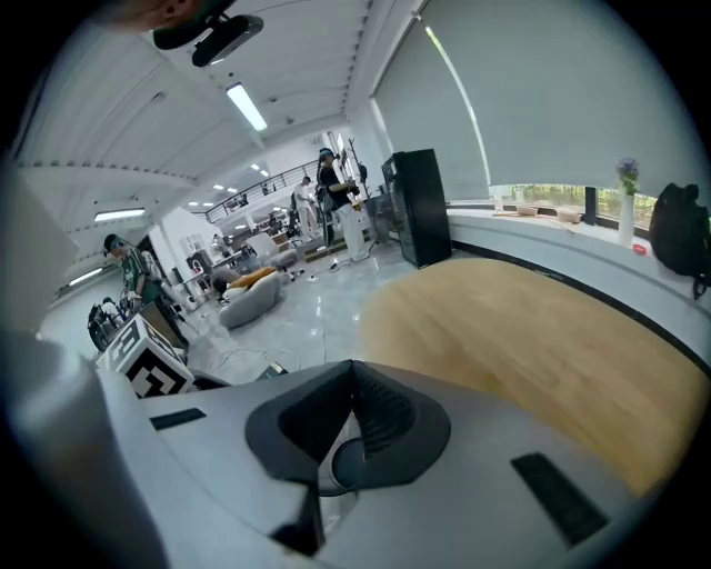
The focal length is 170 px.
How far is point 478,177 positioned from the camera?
1200mm

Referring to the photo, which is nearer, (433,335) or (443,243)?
(433,335)

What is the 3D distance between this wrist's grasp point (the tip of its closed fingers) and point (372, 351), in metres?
0.231

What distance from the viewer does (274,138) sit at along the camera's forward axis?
9.032 ft

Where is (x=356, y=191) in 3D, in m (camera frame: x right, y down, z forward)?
(0.007, -1.165, 2.053)

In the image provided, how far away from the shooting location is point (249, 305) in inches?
62.35

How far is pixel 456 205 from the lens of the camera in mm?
1699

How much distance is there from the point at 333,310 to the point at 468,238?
4.797ft

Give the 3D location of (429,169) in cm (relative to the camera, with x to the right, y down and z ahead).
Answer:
(62.9, -94.8, 121.5)

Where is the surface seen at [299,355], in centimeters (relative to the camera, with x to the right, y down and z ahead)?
(-37.0, 49.1, 102.9)

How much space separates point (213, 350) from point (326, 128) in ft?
14.449

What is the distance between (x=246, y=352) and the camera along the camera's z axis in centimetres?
120.2

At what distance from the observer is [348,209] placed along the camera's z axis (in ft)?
6.827

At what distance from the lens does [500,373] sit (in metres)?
0.182

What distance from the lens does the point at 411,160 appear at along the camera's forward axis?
3.855ft

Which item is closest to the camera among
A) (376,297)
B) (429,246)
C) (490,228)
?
(376,297)

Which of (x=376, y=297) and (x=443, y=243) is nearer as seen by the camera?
(x=376, y=297)

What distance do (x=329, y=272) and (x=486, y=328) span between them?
216.7 cm

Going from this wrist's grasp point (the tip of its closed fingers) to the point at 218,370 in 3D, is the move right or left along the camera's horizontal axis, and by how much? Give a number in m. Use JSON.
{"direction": "left", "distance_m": 1.134}

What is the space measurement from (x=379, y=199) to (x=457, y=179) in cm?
138.2

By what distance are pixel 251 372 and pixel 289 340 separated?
14.24 inches

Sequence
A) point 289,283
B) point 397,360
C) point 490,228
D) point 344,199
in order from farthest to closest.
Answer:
point 289,283 > point 344,199 > point 490,228 > point 397,360

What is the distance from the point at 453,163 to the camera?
1396 millimetres

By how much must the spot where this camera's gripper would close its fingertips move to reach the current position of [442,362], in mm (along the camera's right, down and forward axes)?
(150, 82, 136)

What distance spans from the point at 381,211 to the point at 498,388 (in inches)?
111.49

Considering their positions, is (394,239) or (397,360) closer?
(397,360)

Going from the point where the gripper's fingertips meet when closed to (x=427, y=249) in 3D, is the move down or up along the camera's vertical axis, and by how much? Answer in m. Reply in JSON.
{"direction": "up", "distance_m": 0.345}
